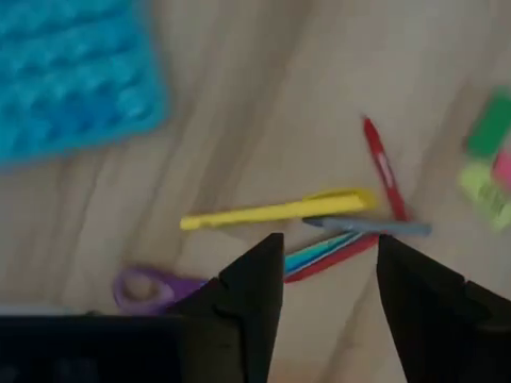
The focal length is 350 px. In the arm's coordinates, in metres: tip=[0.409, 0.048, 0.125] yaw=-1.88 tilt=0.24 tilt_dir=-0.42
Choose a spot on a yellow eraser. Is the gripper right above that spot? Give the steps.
Yellow eraser: at (495, 202)
Where the gripper would land: (315, 202)
Error right in the image ≈ 0.129 m
Error up in the image ≈ -0.003 m
Image right, in the arm's axes = (cos(yaw), sin(yaw)) = (cos(-1.88), sin(-1.88)) = (-0.304, -0.953)
Image up, in the arm's axes = (-sin(yaw), cos(yaw)) = (0.953, -0.304)
Move = error right * image right + error up * image up = 0.129 * (-0.304, -0.953) + (-0.003) * (0.953, -0.304) = (-0.042, -0.122) m
Goal = tip + move = (0.409, 0.048) + (-0.042, -0.122) = (0.367, -0.074) m
Distance to move = sqrt((-0.042)^2 + (-0.122)^2) = 0.129 m
Lined up (within 0.02 m)? 0.129 >= 0.02, so no
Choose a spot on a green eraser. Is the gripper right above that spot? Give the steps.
Green eraser: at (499, 116)
Where the gripper would land: (315, 202)
Error right in the image ≈ 0.127 m
Error up in the image ≈ 0.057 m
Image right, in the arm's axes = (cos(yaw), sin(yaw)) = (cos(-1.88), sin(-1.88)) = (-0.304, -0.953)
Image up, in the arm's axes = (-sin(yaw), cos(yaw)) = (0.953, -0.304)
Move = error right * image right + error up * image up = 0.127 * (-0.304, -0.953) + 0.057 * (0.953, -0.304) = (0.016, -0.138) m
Goal = tip + move = (0.409, 0.048) + (0.016, -0.138) = (0.425, -0.090) m
Distance to move = sqrt(0.016^2 + (-0.138)^2) = 0.139 m
Lined up (within 0.02 m)? 0.139 >= 0.02, so no
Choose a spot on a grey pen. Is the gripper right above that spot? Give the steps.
Grey pen: at (346, 223)
Where the gripper would land: (315, 202)
Error right in the image ≈ 0.021 m
Error up in the image ≈ -0.015 m
Image right, in the arm's axes = (cos(yaw), sin(yaw)) = (cos(-1.88), sin(-1.88)) = (-0.304, -0.953)
Image up, in the arm's axes = (-sin(yaw), cos(yaw)) = (0.953, -0.304)
Move = error right * image right + error up * image up = 0.021 * (-0.304, -0.953) + (-0.015) * (0.953, -0.304) = (-0.021, -0.015) m
Goal = tip + move = (0.409, 0.048) + (-0.021, -0.015) = (0.388, 0.033) m
Distance to move = sqrt((-0.021)^2 + (-0.015)^2) = 0.026 m
Lined up (within 0.02 m)? 0.026 >= 0.02, so no
